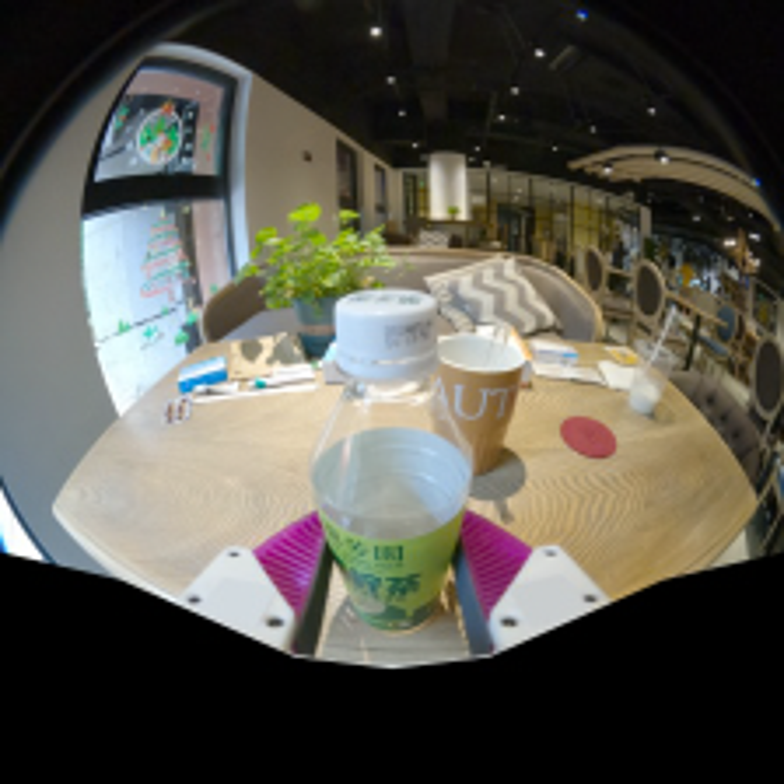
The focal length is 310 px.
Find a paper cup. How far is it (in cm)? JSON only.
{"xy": [481, 390], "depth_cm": 24.9}
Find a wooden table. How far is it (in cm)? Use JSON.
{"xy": [176, 474], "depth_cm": 29.8}
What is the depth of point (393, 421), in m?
0.083
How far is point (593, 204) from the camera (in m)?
4.381
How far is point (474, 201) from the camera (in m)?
5.051
